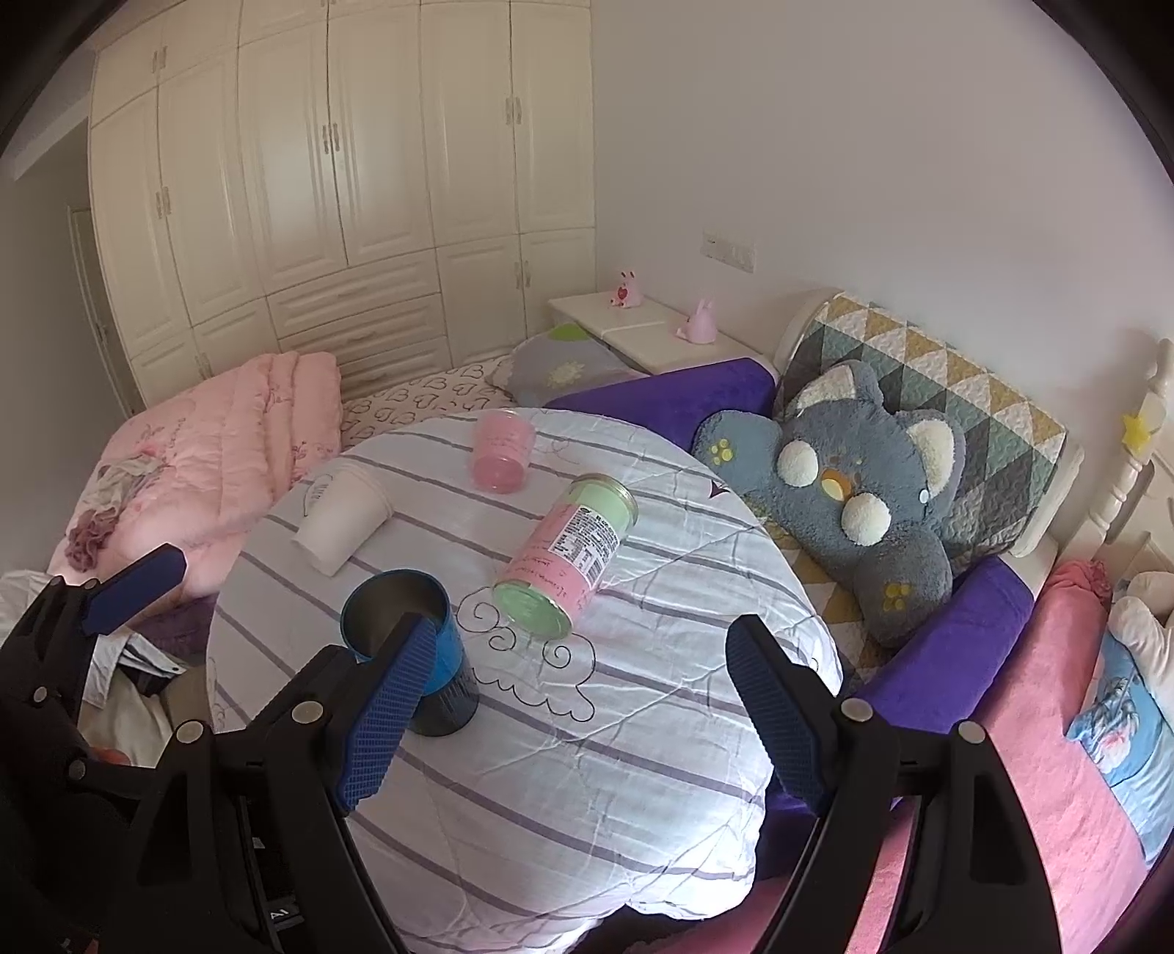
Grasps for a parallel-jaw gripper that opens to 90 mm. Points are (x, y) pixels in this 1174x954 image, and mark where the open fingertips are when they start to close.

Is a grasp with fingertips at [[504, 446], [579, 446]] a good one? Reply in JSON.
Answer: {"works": false, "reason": "finger_hits_object"}

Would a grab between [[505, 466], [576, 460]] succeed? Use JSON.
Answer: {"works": false, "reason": "finger_hits_object"}

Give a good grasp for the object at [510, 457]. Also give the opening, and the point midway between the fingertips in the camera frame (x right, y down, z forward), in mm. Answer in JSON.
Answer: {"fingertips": [[465, 453], [542, 449]], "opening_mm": 82, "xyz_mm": [-78, -54, 466]}

